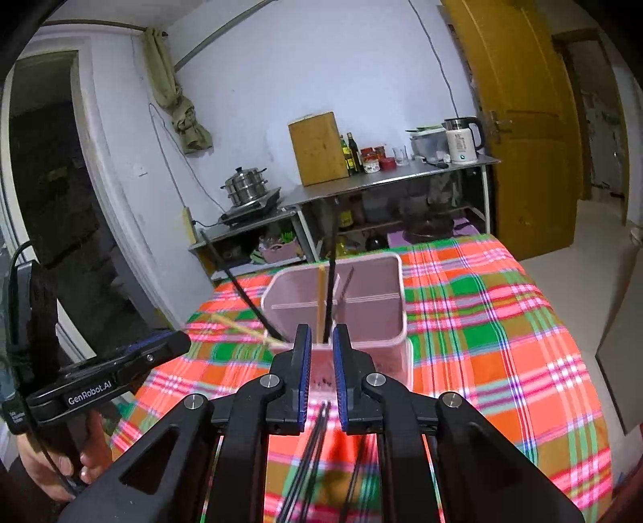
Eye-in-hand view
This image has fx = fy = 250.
At what distance from the camera does the spot at <480, 95> appear?
About 845 millimetres from the camera.
what's the real distance the spot at <342, 354> to the spot at <229, 92>
Estimated: 1864 millimetres.
does the camera sit more than 580 millimetres from the spot at <200, 81>
(Y/N)
Y
Estimate, in the real 3D scene, the distance from the spot at <399, 302> to the spot at <480, 95>.
Around 1368 millimetres.
Checking: how far is the spot at <229, 92> from my camera right now?
The depth is 1306 millimetres.
